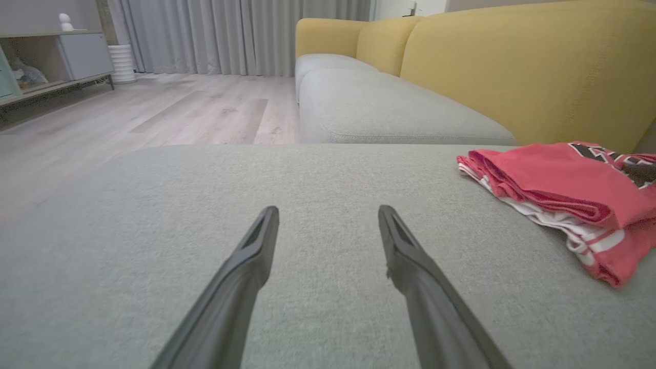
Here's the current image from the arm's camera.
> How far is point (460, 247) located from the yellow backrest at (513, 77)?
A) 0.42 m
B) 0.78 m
B
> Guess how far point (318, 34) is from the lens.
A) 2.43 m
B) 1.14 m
A
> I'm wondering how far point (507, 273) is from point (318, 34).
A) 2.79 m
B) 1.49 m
A
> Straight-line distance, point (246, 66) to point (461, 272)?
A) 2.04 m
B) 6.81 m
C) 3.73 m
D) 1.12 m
C
